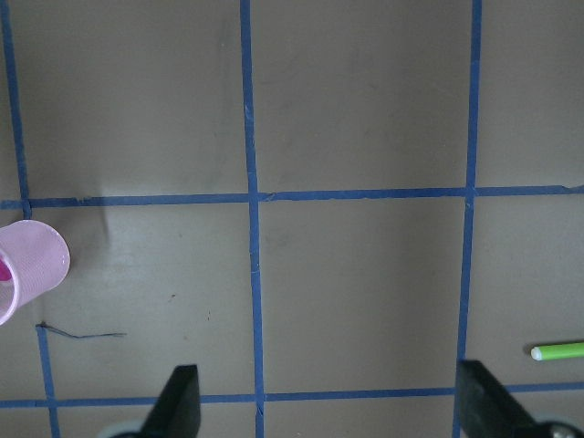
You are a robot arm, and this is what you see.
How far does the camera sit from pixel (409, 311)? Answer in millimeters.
487 mm.
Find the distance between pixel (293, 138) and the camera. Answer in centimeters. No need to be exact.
45 cm.
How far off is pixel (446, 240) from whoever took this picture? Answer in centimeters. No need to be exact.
47 cm.
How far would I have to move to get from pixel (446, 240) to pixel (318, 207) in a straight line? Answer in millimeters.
149 mm.
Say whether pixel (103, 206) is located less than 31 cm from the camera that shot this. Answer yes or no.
No.
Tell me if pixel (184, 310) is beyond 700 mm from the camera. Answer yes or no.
No.
